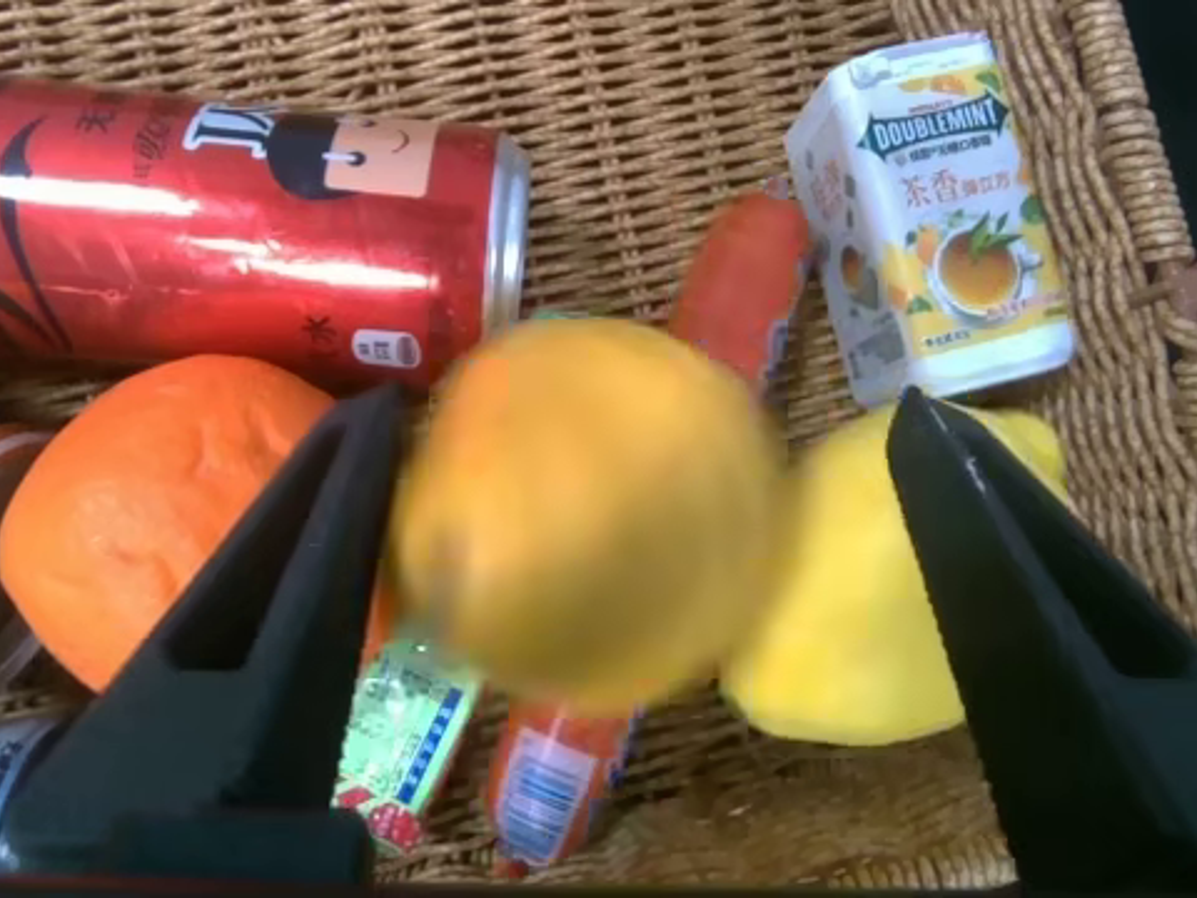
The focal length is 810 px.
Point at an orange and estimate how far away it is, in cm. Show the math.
Position in the image: (143, 485)
Endpoints: (30, 623), (243, 359)
Size in pixels = sqrt((243 - 30)^2 + (623 - 359)^2) = 339 px
Real size: about 5.5 cm
Distance = focal length * real size / size in pixels = 810 * 5.5 / 339 = 13.1 cm
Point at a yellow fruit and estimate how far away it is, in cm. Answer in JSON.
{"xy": [584, 532], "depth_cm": 11.7}
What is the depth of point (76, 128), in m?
0.15
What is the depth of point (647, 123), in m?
0.22
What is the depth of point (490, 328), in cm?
16.3
